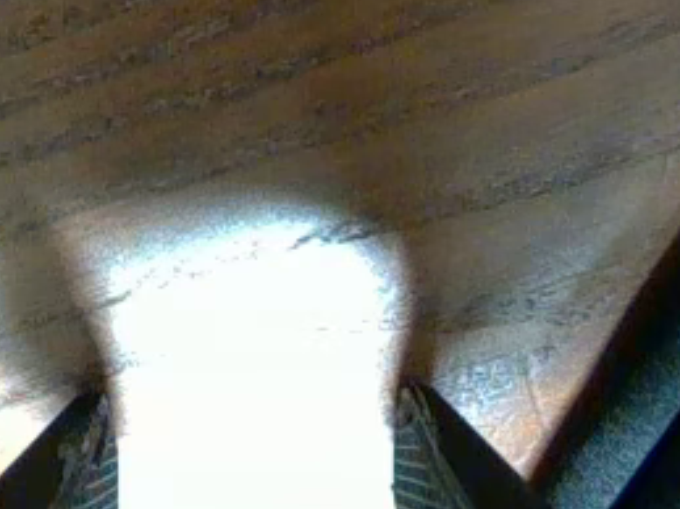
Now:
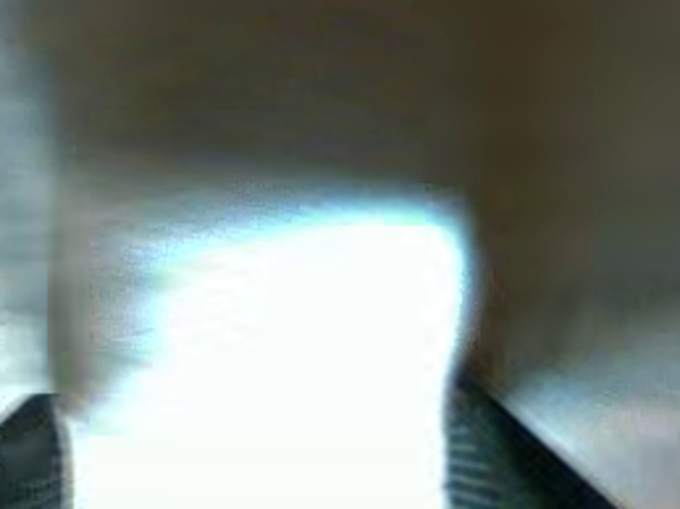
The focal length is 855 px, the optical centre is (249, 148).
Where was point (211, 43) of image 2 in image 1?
out of view
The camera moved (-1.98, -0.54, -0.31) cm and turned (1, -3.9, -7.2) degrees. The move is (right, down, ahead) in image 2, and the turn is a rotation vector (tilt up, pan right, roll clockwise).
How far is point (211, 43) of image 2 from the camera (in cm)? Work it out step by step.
Match in image 1: out of view, so can't triangulate
Depth by eye ≈ 7.5 cm
